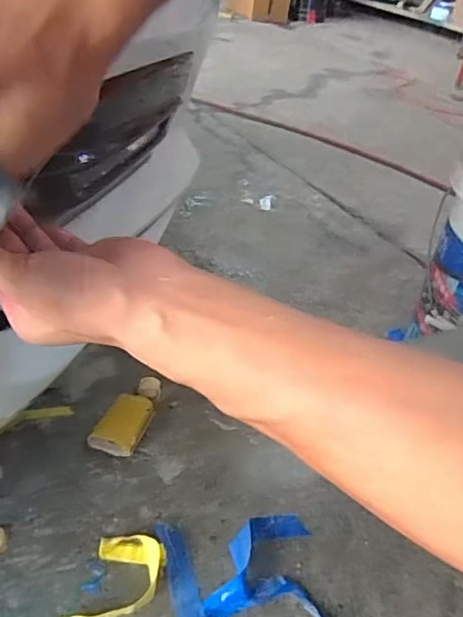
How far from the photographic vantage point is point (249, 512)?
574 millimetres

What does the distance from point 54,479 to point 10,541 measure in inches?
3.22

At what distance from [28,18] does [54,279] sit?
0.109 metres

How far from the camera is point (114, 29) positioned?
22.3 centimetres

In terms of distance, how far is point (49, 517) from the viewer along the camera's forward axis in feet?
1.790

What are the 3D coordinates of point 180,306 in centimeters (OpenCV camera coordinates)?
(-2.4, -0.1, 24.2)

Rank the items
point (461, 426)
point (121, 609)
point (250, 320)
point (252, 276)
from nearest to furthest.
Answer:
1. point (461, 426)
2. point (250, 320)
3. point (121, 609)
4. point (252, 276)

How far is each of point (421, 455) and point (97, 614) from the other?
39.8 cm

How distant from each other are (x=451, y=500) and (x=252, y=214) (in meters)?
0.997

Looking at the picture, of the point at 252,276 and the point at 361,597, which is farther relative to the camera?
the point at 252,276

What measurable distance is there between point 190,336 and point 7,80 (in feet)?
0.419

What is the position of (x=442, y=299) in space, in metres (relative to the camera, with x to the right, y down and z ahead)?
(0.254, -0.009, 0.630)

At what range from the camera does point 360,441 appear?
0.682ft

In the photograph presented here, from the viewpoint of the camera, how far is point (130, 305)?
0.241 metres

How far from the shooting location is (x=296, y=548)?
54.9 cm

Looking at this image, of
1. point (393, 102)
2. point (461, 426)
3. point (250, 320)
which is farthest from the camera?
point (393, 102)

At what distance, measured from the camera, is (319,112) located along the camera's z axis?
195.7 centimetres

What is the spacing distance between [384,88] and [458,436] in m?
2.409

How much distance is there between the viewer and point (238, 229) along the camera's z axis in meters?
1.101

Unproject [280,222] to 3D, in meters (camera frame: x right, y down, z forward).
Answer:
(0.107, -0.186, 1.139)

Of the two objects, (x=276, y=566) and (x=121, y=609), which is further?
(x=276, y=566)

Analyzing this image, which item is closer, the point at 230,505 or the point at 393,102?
the point at 230,505

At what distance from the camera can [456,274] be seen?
609 mm
